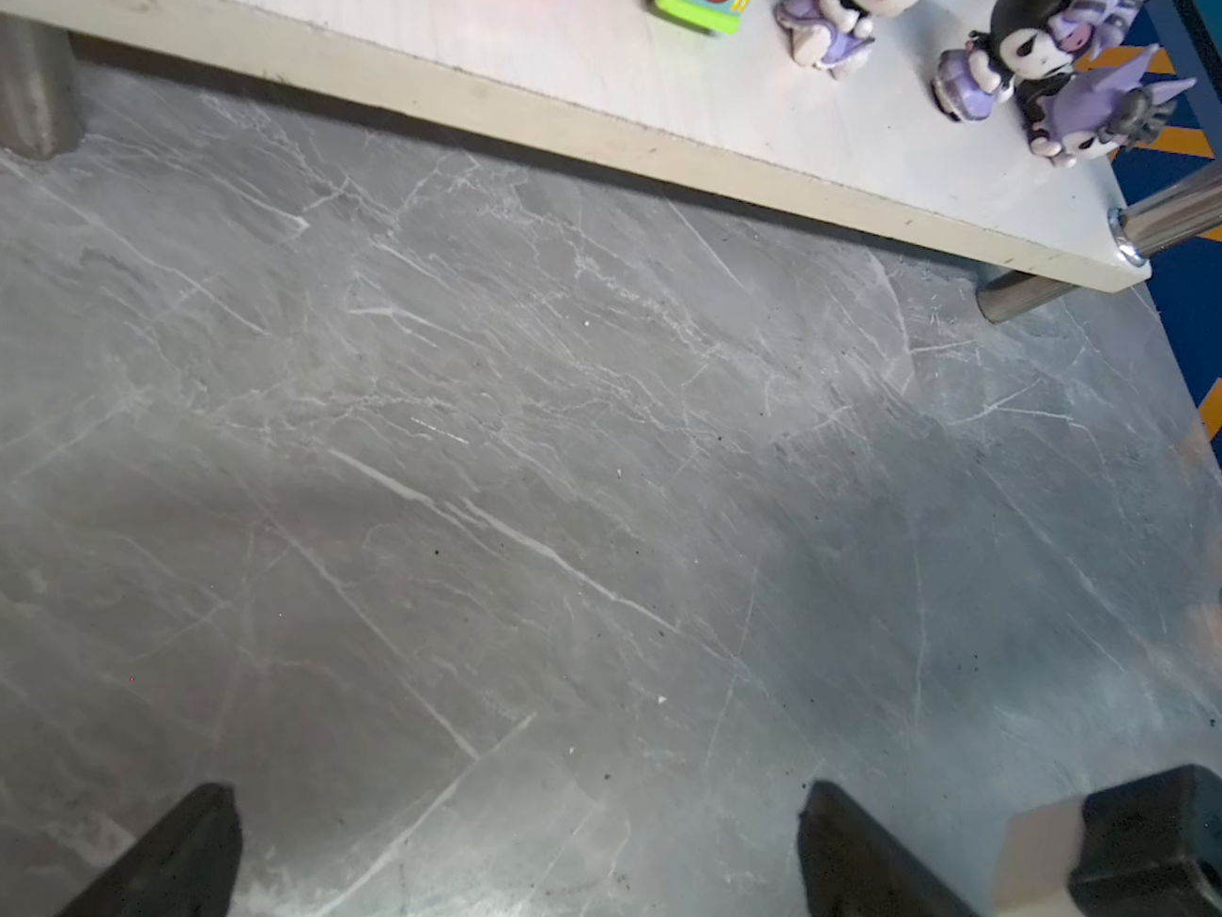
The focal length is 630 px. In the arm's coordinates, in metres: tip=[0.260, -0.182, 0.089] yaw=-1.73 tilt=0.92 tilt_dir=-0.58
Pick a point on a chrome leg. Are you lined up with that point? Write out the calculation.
Chrome leg: at (12, 53)
Spot straight below the gripper: (379, 771)
Gap right in the image ≈ -0.099 m
Gap up in the image ≈ 0.138 m
Image right, in the arm's axes = (cos(yaw), sin(yaw)) = (cos(-1.73), sin(-1.73)) = (-0.159, -0.987)
Image up, in the arm's axes = (-sin(yaw), cos(yaw)) = (0.987, -0.159)
Move = gap right · image right + gap up · image up = -0.099 · (-0.159, -0.987) + 0.138 · (0.987, -0.159) = (0.152, 0.076) m
Goal = tip + move = (0.260, -0.182) + (0.152, 0.076) = (0.412, -0.106) m
Length of the move = √(0.152² + 0.076²) = 0.170 m
Lined up (within 0.02 m)? 0.170 ≥ 0.02, so no
